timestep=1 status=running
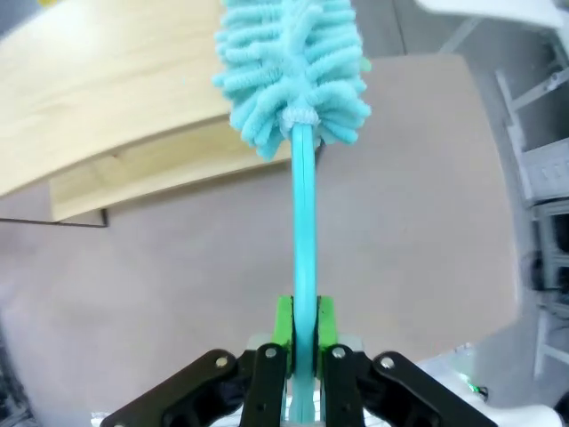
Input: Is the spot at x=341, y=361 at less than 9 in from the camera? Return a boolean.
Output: true
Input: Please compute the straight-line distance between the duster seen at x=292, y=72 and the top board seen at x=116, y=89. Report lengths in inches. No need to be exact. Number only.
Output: 6
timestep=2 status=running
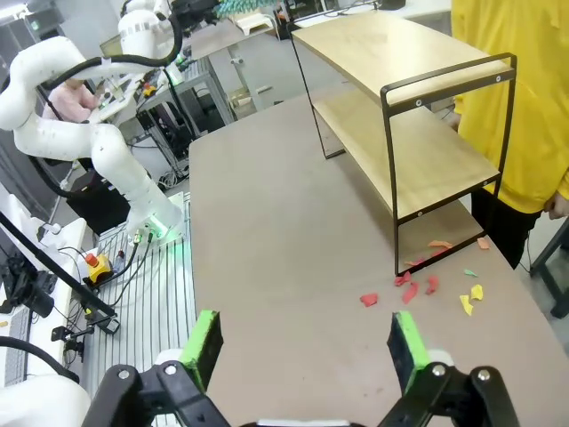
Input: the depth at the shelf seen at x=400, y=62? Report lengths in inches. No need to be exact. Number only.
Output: 14
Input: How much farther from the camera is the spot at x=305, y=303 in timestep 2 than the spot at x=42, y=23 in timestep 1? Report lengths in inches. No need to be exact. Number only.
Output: 14
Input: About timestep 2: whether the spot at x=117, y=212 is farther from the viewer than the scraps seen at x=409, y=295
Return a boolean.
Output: true
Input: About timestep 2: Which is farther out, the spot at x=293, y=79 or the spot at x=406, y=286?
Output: spot at x=293, y=79
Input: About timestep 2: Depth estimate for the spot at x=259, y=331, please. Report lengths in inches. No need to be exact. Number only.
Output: 22
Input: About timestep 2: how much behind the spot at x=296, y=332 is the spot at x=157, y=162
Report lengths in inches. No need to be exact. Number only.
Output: 78
